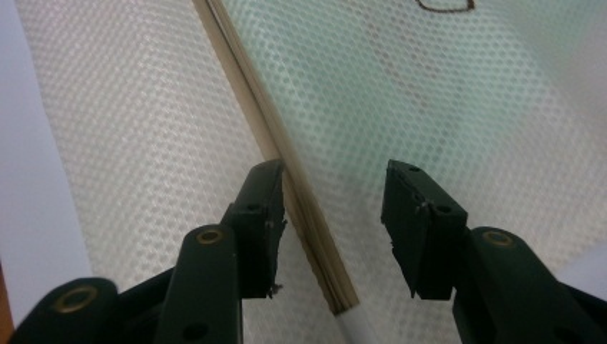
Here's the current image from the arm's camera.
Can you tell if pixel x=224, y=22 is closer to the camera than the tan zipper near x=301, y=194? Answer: No
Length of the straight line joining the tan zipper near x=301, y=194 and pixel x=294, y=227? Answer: About 14 millimetres
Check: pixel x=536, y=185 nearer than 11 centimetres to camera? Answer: No
